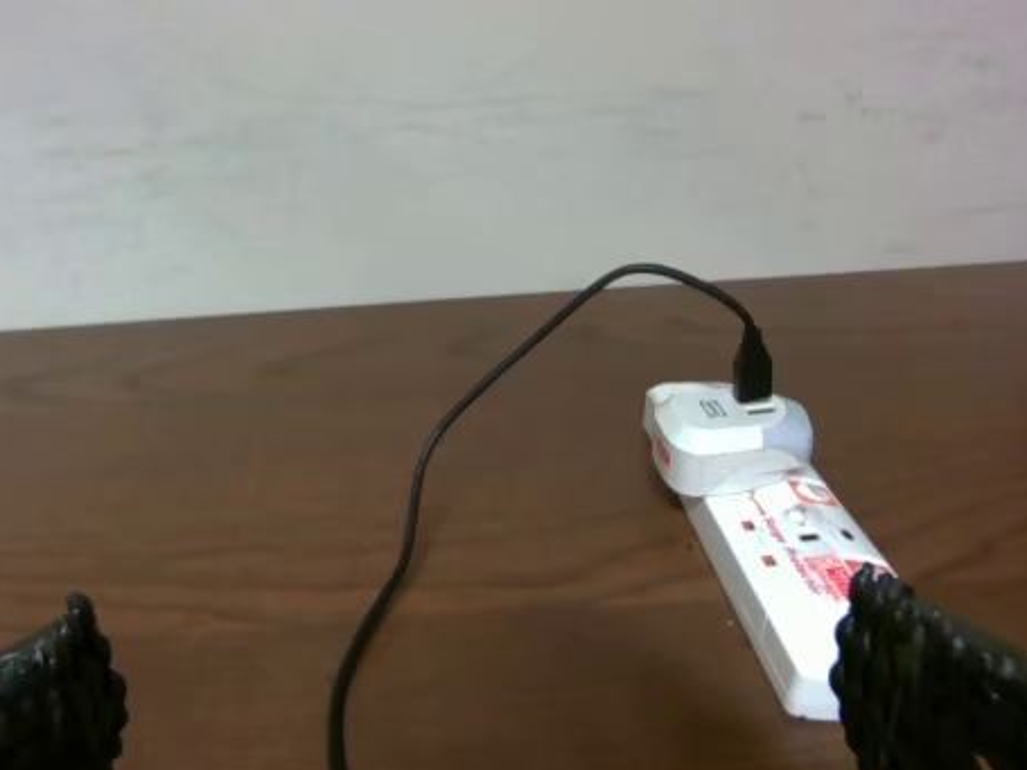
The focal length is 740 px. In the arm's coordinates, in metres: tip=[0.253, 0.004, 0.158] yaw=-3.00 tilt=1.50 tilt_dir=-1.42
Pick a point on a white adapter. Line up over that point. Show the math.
White adapter: at (784, 540)
Where the gripper would land: below the image
Offset right in the image ≈ 0.127 m
Offset up in the image ≈ 0.175 m
Image right, in the arm's axes = (cos(yaw), sin(yaw)) = (cos(-3.00), sin(-3.00)) = (-0.990, -0.141)
Image up, in the arm's axes = (-sin(yaw), cos(yaw)) = (0.141, -0.990)
Move = offset right · image right + offset up · image up = 0.127 · (-0.990, -0.141) + 0.175 · (0.141, -0.990) = (-0.101, -0.191) m
Goal = tip + move = (0.253, 0.004) + (-0.101, -0.191) = (0.152, -0.187) m
Distance to move = √((-0.101)² + (-0.191)²) = 0.216 m
Lined up already (within 0.02 m)? 0.216 ≥ 0.02, so no
